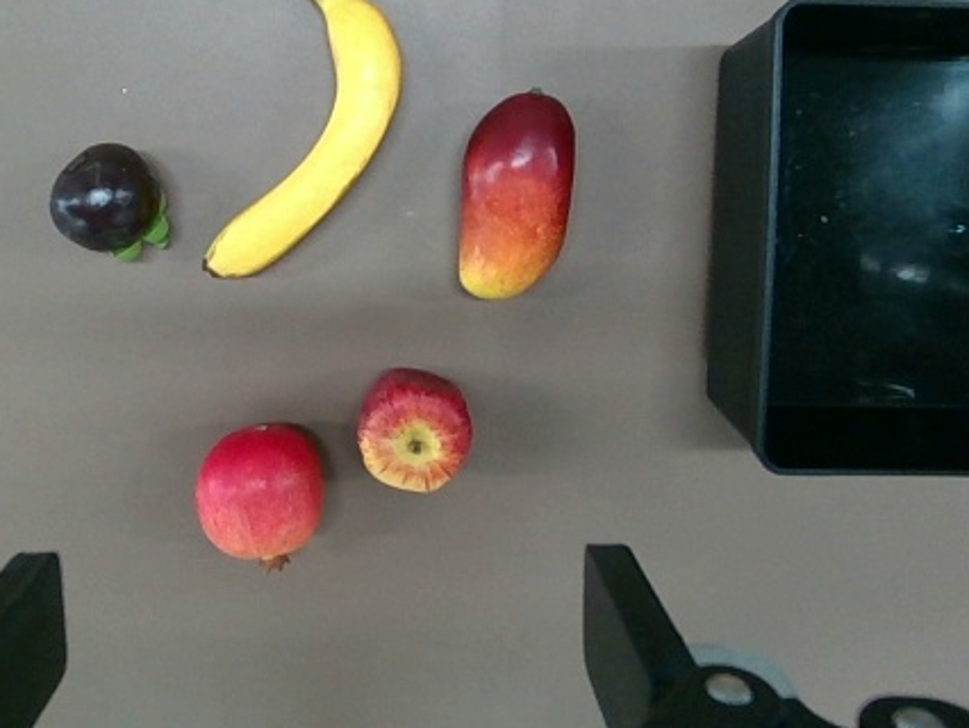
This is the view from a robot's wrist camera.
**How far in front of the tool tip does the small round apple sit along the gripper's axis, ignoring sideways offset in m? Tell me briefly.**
Roughly 0.330 m ahead of the tips.

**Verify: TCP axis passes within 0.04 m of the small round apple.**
No.

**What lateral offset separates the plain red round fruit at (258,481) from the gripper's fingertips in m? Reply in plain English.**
Roughly 0.062 m to the left for the plain red round fruit at (258,481).

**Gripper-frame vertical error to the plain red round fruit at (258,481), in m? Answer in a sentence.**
The up/down move of the end effector in its own frame that lines it up with the plain red round fruit at (258,481) is 0.106 m down.

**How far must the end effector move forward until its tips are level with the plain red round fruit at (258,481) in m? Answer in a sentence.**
It's 0.327 m.

